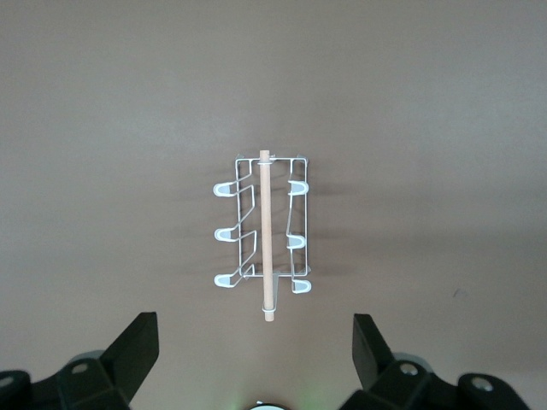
3D dist the spot at (102, 393) to the rack at (267, 290) (millimeters) = 399
line length the spot at (239, 358) to the spot at (179, 248) (millimeters) = 266
depth to the spot at (105, 318) (millimeters) = 695
